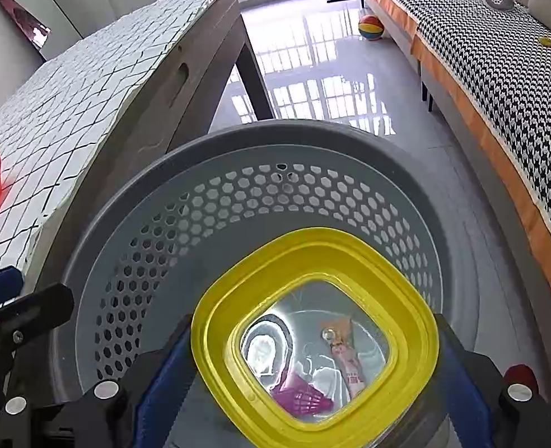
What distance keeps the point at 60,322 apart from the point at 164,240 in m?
0.164

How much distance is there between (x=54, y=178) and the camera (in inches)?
10.43

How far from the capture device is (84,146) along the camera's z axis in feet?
0.925

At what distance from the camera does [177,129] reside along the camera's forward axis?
439 millimetres

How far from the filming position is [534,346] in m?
0.634

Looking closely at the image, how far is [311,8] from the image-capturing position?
8.738 feet

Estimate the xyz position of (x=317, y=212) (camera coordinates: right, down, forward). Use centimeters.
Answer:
(3.6, -1.0, 29.3)

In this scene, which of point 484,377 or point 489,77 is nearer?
point 484,377

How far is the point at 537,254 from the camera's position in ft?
1.621

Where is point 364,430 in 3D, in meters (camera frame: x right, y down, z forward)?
(0.024, 0.058, 0.082)

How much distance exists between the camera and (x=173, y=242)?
300mm

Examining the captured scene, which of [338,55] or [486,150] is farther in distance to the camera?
[338,55]

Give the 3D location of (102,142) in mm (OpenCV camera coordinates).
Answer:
(-154, -72, 270)

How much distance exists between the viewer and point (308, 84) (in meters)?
1.719

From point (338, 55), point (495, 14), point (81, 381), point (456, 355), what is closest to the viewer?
point (456, 355)

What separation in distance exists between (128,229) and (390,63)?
5.960 ft

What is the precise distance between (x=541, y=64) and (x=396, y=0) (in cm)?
75.3

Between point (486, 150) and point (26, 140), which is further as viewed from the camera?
point (486, 150)

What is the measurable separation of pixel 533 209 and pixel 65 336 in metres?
0.683

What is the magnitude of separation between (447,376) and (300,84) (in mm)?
1825

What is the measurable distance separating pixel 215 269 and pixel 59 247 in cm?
15.8

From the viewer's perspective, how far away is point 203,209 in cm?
30.1

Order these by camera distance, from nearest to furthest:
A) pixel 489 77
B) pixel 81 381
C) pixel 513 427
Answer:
pixel 513 427 → pixel 81 381 → pixel 489 77
